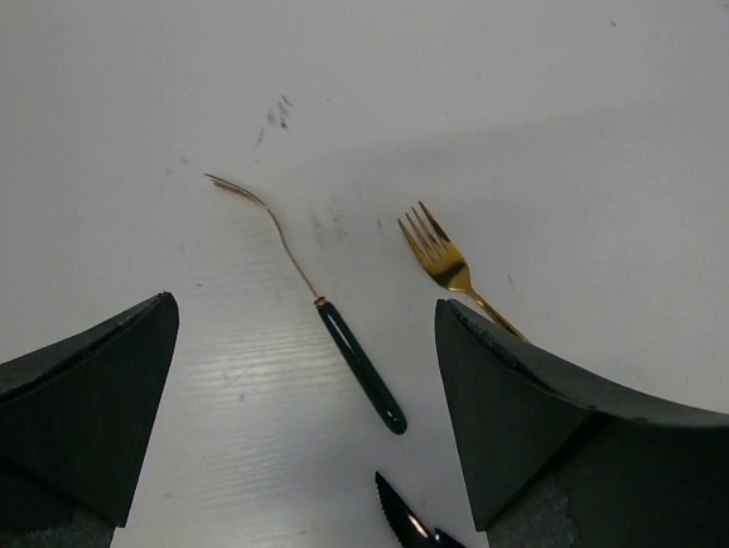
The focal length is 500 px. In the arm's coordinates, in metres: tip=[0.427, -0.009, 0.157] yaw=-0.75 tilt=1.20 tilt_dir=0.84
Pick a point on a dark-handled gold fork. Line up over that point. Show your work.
Dark-handled gold fork: pixel (355, 359)
Where the gripper would land: (326, 357)
Gap right in the picture ~ 0.017 m
Gap up in the picture ~ -0.002 m
Picture right, in the arm's axes = (cos(yaw), sin(yaw)) = (cos(-0.75), sin(-0.75)) = (0.732, -0.682)
Picture up, in the arm's axes = (-sin(yaw), cos(yaw)) = (0.682, 0.732)
Move = gap right * picture right + gap up * picture up = 0.017 * (0.732, -0.682) + (-0.002) * (0.682, 0.732) = (0.011, -0.013) m
New position = tip + move = (0.427, -0.009) + (0.011, -0.013) = (0.438, -0.022) m
Length of the move = sqrt(0.011**2 + (-0.013)**2) = 0.017 m
Already lined up (within 0.02 m)? 0.017 < 0.02, so yes
